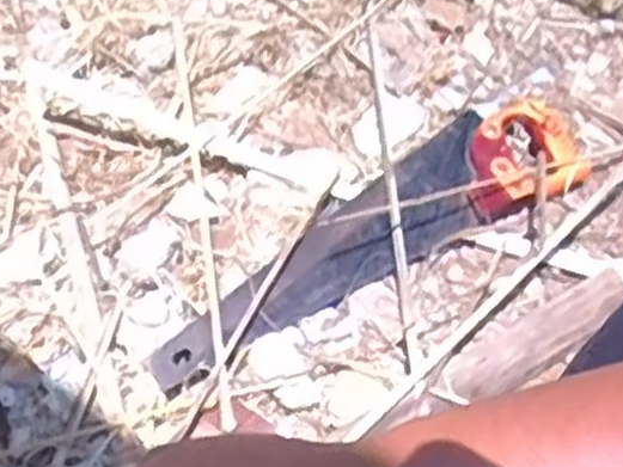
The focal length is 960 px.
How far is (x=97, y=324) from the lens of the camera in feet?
2.902

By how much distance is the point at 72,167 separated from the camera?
38.95 inches

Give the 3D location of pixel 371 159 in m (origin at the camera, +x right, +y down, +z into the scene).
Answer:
(0.062, -0.077, 0.994)

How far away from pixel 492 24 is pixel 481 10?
0.030 m

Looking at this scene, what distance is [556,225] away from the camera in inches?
38.41

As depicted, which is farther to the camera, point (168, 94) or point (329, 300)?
point (168, 94)

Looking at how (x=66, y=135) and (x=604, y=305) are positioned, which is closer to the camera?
(x=604, y=305)

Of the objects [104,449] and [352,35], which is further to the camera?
[352,35]

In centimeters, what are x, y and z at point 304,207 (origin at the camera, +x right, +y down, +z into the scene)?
(-0.7, -2.6, 95.1)

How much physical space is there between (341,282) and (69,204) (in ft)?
0.935

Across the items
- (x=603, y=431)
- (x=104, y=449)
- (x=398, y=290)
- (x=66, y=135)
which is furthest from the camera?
(x=66, y=135)

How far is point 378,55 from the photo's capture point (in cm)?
107.8

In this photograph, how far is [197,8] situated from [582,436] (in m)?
0.930

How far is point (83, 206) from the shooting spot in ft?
3.163

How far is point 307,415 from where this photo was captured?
0.833m

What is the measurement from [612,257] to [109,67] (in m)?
0.583

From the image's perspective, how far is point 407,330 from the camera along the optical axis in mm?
873

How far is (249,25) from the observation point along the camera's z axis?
3.651 feet

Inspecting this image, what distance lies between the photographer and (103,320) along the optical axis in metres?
0.887

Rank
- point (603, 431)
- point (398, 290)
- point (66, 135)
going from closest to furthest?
1. point (603, 431)
2. point (398, 290)
3. point (66, 135)

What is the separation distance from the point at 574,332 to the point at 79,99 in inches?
22.45

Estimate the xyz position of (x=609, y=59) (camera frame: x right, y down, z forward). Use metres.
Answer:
(0.358, -0.210, 1.133)

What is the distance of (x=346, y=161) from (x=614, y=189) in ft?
0.945
